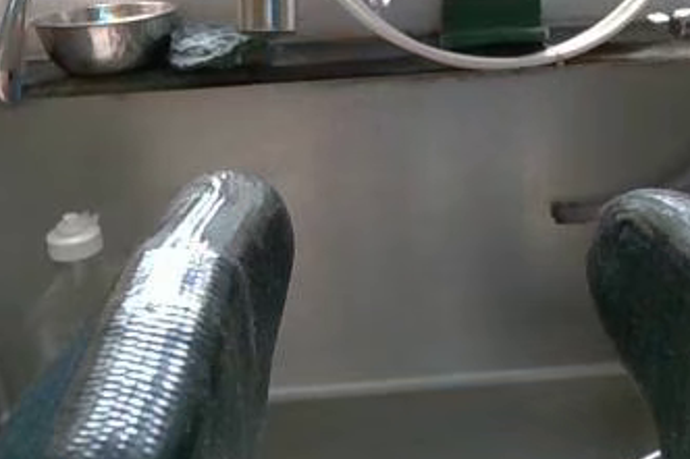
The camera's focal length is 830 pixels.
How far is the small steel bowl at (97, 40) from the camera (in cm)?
46.3
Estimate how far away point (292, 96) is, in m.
0.489
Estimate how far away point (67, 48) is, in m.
0.474
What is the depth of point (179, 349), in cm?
6.2
